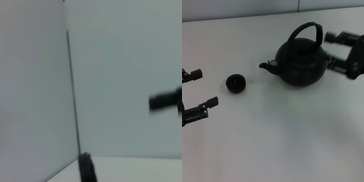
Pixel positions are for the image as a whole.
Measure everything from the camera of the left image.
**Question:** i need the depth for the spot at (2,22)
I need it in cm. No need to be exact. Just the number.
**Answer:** 68

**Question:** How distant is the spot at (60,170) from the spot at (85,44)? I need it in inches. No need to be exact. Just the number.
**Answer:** 13

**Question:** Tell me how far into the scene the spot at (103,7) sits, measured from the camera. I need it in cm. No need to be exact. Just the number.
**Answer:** 85

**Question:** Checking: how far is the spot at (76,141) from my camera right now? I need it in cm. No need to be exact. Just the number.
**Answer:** 94

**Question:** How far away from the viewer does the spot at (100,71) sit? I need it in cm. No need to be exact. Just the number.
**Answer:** 89

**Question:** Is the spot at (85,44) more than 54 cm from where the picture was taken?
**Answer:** yes

